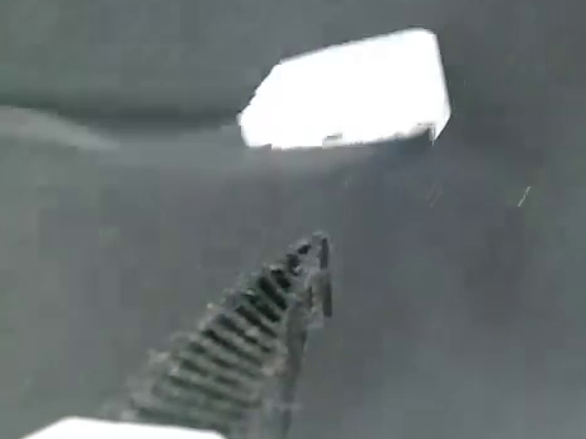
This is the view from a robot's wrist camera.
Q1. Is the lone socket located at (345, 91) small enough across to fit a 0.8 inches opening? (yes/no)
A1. No.

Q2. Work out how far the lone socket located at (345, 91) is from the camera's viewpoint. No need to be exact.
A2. 7 inches.

